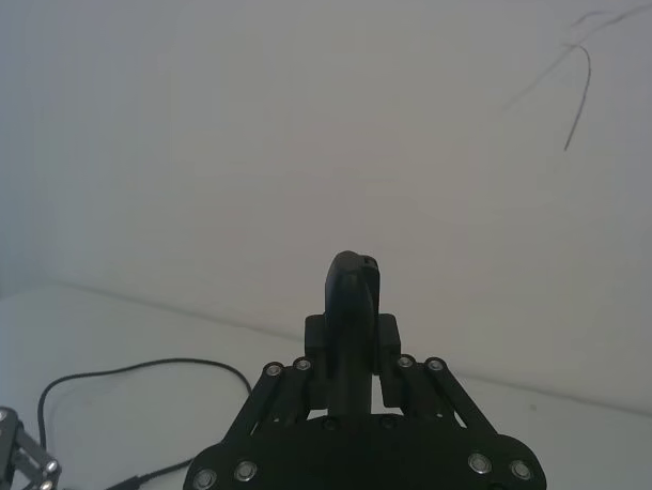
what is distance of the point at 247,228 to the camera
Measure in inches. Use a full sentence. Measured from the camera, the point at 247,228 is 23.4 inches away.
is the point at 337,211 nearer to camera compared to the point at 437,140
Yes or no? no
please estimate depth for the point at 187,162
Measure in inches. Use a full sentence. As far as I can tell, the point at 187,162 is 23.3 inches from the camera.
For this photo, is the point at 58,246 or the point at 590,172 closer to the camera? Use a full sentence. Comparing how far the point at 58,246 and the point at 590,172 are from the camera, the nearer is the point at 590,172.
Please tell me the depth of the point at 372,13 as seen from the camera. Measure in inches. Use a full sentence. The distance from the camera to the point at 372,13 is 17.5 inches.
